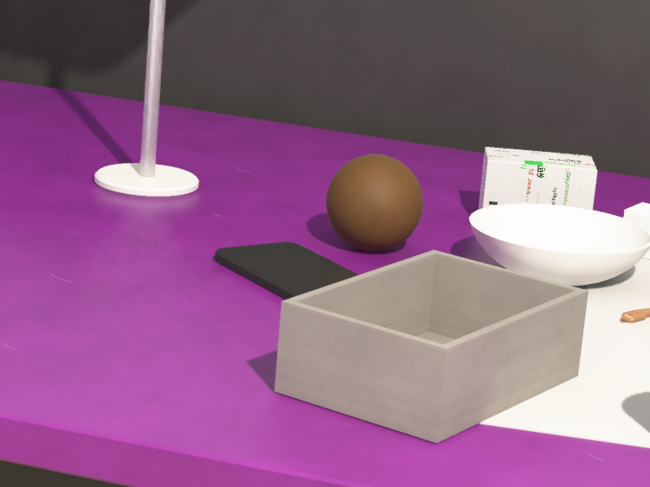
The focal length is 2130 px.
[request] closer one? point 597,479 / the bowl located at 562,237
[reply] Point 597,479
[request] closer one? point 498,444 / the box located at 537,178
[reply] Point 498,444
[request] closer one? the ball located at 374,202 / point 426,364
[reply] Point 426,364
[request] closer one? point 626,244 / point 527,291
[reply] Point 527,291
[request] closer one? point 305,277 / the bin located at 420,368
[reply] The bin located at 420,368
